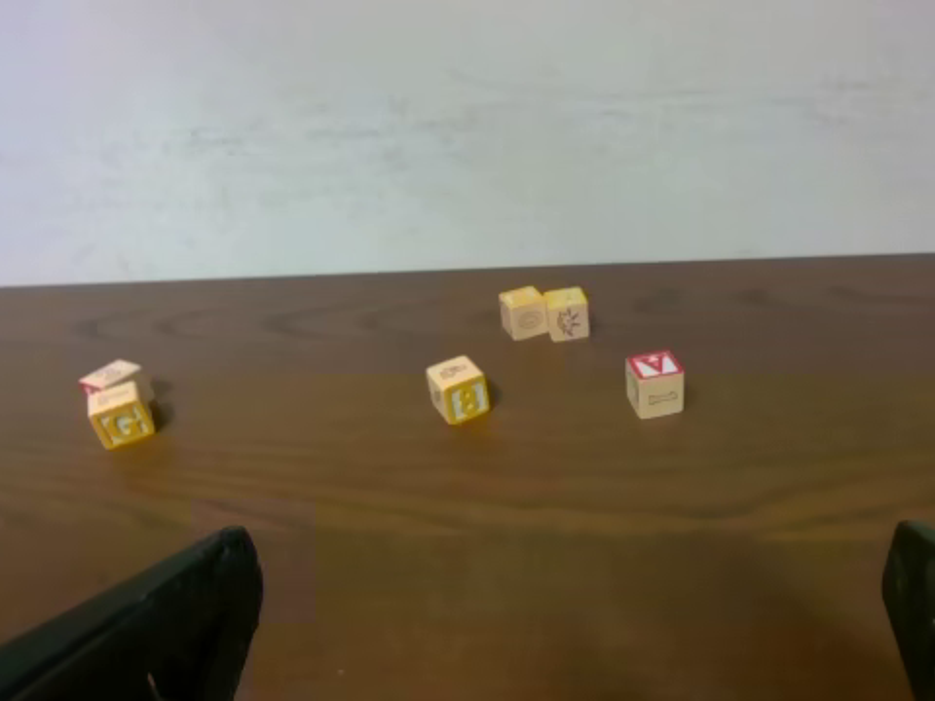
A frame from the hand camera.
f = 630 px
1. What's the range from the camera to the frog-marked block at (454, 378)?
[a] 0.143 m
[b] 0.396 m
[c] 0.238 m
b
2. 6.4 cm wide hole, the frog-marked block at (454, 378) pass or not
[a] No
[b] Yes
b
